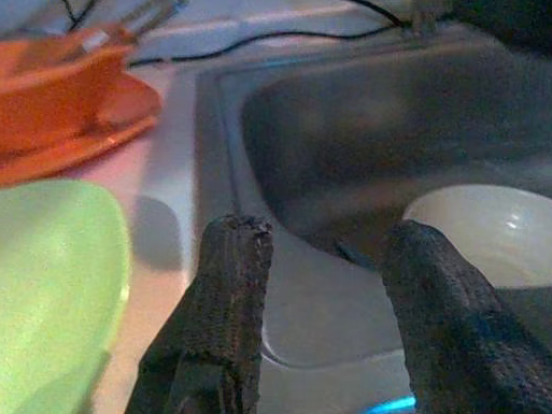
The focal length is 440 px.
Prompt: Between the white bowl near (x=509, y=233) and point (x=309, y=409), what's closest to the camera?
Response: Point (x=309, y=409).

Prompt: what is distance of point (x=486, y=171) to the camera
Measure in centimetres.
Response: 53.3 centimetres.

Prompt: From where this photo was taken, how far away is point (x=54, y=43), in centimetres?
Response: 38.3 centimetres.

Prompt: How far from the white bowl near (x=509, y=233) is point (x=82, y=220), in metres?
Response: 0.376 metres.

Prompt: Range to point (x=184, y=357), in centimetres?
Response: 6.2 centimetres.

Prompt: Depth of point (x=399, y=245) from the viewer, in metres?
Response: 0.093 metres.

